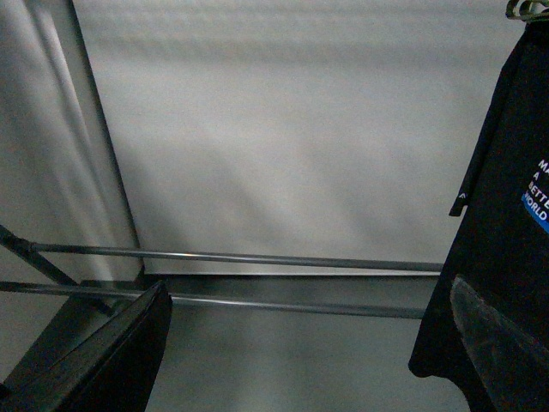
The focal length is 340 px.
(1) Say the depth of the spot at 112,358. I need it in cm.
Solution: Estimated at 7.5 centimeters.
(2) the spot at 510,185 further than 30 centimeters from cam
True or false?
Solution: true
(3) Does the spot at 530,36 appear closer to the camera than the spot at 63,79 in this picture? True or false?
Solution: true
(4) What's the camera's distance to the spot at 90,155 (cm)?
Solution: That's 127.0 centimeters.
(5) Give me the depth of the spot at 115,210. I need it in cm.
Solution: The spot at 115,210 sits about 142.3 centimeters away.
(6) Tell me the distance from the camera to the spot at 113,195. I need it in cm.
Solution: The camera is 140.6 centimeters from the spot at 113,195.
